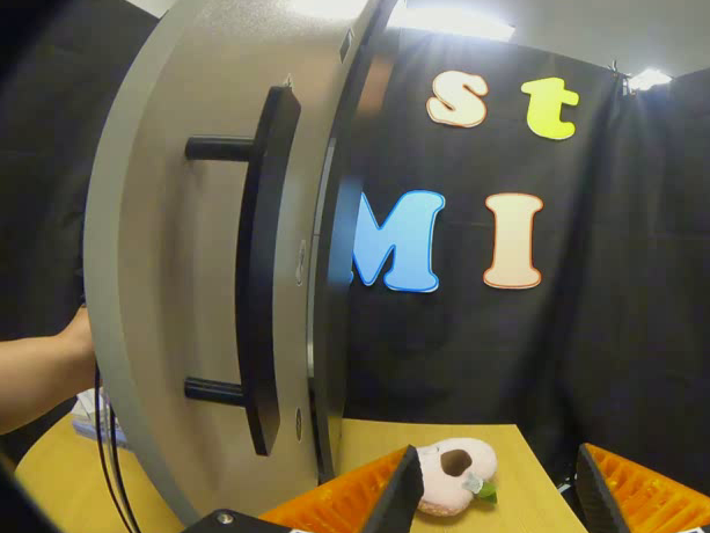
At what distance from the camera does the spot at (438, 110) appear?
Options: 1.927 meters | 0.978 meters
0.978 meters
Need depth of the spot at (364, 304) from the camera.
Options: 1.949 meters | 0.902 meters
0.902 meters
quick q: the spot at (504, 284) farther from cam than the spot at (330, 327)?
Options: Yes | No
Yes
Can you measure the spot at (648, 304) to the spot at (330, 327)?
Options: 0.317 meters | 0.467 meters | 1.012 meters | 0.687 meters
0.687 meters
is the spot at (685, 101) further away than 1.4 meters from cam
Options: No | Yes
No
